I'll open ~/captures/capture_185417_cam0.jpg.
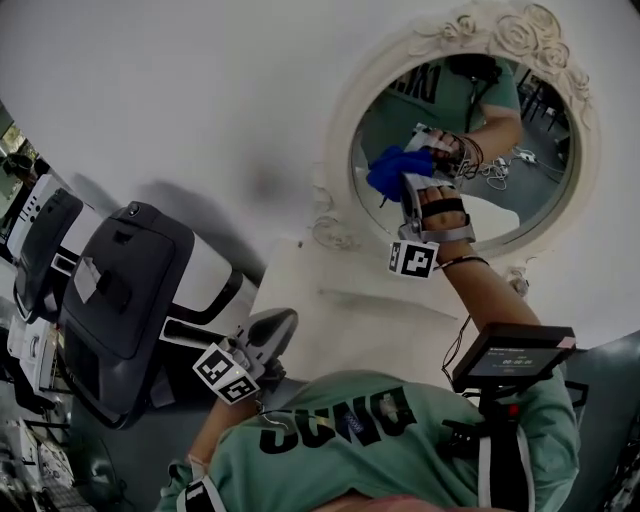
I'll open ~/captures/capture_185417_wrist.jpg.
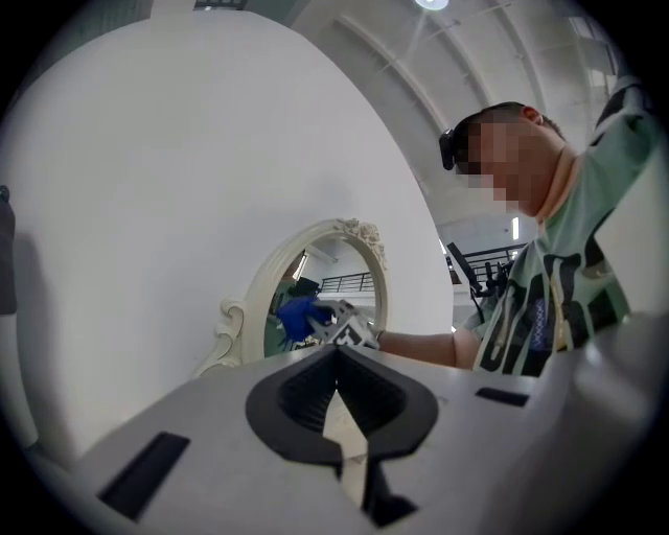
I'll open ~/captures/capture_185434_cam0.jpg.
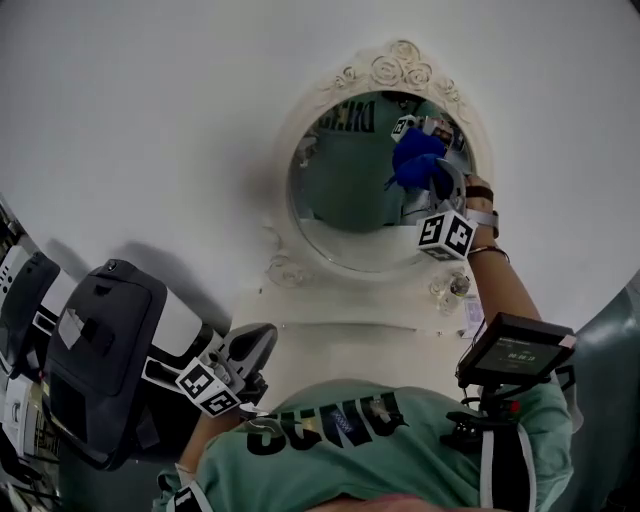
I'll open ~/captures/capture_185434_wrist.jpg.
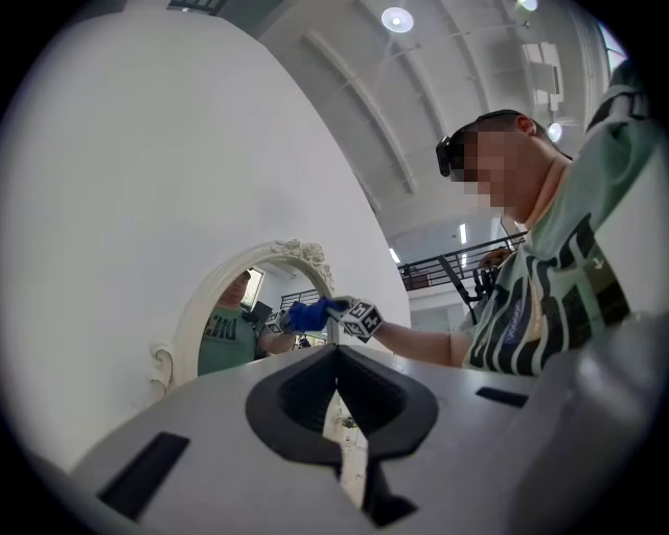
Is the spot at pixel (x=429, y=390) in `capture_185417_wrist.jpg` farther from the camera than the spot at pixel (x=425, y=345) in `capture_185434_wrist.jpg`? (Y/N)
N.
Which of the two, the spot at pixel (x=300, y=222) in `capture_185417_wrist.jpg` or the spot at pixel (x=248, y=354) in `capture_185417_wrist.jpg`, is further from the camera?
The spot at pixel (x=300, y=222) in `capture_185417_wrist.jpg`.
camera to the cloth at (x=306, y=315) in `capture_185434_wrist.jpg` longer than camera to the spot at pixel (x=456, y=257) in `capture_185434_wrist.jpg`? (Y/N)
N.
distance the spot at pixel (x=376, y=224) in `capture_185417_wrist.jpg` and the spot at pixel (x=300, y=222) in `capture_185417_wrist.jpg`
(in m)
0.394 metres.
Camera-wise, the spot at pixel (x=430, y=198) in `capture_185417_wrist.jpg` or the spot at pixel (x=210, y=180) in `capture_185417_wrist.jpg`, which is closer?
The spot at pixel (x=210, y=180) in `capture_185417_wrist.jpg`.
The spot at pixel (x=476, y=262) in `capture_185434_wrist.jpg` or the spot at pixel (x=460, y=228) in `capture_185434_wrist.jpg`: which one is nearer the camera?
The spot at pixel (x=476, y=262) in `capture_185434_wrist.jpg`.
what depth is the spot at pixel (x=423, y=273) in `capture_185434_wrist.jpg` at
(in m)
4.139 metres.
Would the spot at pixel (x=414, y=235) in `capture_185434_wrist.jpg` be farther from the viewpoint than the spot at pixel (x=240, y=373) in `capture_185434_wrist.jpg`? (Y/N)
Y.
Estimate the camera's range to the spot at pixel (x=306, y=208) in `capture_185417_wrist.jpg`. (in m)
0.458 metres.
